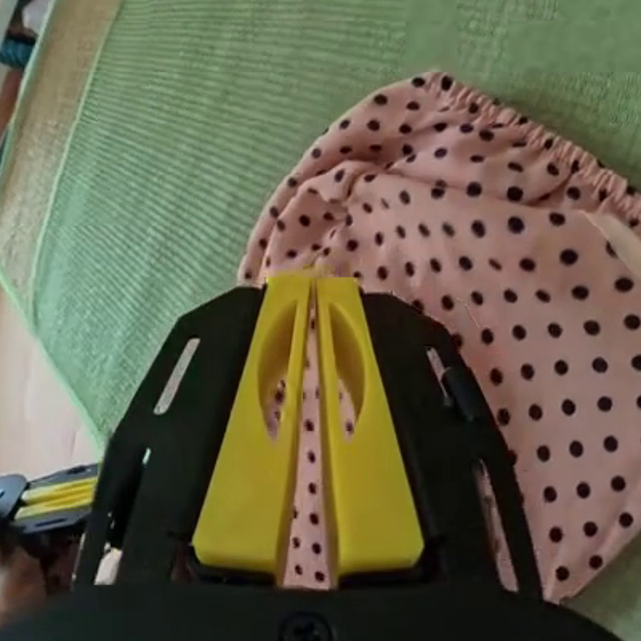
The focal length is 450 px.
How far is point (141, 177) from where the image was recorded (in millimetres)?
500

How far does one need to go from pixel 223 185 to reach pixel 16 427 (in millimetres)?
3166

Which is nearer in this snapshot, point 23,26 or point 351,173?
point 351,173

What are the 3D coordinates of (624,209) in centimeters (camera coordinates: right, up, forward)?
(16.5, 5.7, 20.6)

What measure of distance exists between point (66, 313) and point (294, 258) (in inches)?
17.76

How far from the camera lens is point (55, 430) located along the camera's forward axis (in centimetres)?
227.3

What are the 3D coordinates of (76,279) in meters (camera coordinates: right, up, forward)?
(-0.354, 0.055, 0.591)

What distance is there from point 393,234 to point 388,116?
0.083 metres

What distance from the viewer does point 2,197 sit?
0.815m

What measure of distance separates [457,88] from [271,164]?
7.12 inches

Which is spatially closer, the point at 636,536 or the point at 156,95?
the point at 636,536

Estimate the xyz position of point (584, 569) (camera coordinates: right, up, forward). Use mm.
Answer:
(151, -145, 211)

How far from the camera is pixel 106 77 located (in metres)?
0.564

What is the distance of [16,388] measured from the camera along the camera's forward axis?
8.629 ft

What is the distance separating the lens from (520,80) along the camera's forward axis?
10.00 inches

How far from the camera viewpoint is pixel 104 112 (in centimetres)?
56.0

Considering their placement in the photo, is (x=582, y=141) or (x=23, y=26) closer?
(x=582, y=141)

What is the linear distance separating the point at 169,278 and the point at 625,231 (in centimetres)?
41.9

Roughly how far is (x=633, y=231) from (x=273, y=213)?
0.250 metres

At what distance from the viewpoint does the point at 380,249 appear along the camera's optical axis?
288mm

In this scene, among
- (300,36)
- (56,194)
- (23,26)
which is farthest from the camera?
(23,26)

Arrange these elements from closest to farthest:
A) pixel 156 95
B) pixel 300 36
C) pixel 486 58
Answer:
pixel 486 58 → pixel 300 36 → pixel 156 95

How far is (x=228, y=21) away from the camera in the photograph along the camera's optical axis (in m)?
0.414
